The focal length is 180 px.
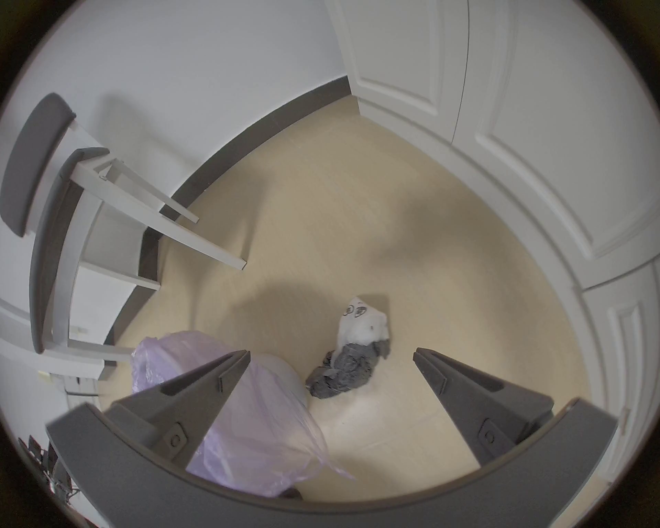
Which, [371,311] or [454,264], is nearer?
[371,311]

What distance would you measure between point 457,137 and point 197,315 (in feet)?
2.617

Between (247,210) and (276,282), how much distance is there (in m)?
0.276

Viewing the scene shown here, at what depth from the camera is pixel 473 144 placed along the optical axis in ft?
0.801

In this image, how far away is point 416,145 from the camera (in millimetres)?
414

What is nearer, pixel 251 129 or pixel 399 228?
pixel 399 228

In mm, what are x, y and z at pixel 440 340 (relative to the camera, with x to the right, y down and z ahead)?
(199, 136, 275)

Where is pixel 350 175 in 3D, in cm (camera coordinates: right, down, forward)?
(5.6, -23.8, 44.5)

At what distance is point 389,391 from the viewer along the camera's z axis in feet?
0.887

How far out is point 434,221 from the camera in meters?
0.345

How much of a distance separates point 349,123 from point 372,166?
25.8 cm

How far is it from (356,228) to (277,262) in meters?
0.202

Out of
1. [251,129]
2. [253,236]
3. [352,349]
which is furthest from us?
[251,129]

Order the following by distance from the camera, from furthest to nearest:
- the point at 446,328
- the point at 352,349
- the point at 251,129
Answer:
1. the point at 251,129
2. the point at 446,328
3. the point at 352,349

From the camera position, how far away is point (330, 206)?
0.429m

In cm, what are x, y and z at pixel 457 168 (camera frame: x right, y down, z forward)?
(30.4, -22.9, 33.7)

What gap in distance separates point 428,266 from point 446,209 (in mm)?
145

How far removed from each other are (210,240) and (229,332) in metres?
0.321

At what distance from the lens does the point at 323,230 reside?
1.353ft

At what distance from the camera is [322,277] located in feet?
1.232

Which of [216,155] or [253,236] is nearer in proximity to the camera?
[253,236]

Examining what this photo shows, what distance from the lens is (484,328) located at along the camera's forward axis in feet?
0.834

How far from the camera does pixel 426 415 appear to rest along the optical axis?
0.235 m
